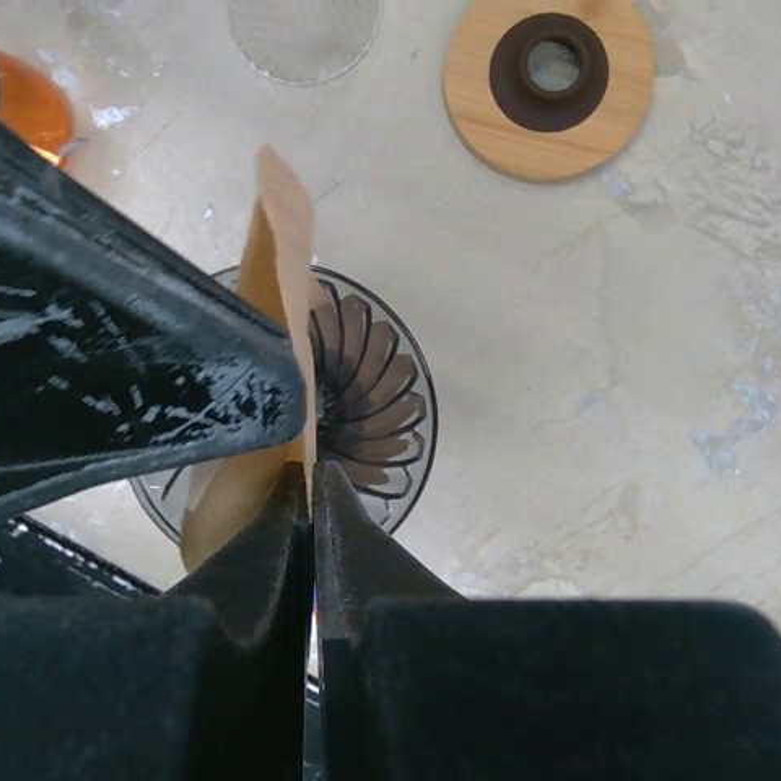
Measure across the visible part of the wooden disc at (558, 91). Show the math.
True size ≈ 11.9 cm
Edges: (445, 91), (651, 91)
Apparent size = 651 − 445 = 206 px
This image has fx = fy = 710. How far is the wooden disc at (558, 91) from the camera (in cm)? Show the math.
Distance from the camera = focal length × true size ÷ apparent size = 710 × 11.9 ÷ 206 = 41.0 cm
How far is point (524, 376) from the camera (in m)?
0.430
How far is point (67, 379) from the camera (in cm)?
8.3
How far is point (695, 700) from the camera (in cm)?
3.1
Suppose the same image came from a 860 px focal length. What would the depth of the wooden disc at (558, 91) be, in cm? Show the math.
Distance from the camera = focal length × true size ÷ apparent size = 860 × 11.9 ÷ 206 = 49.7 cm
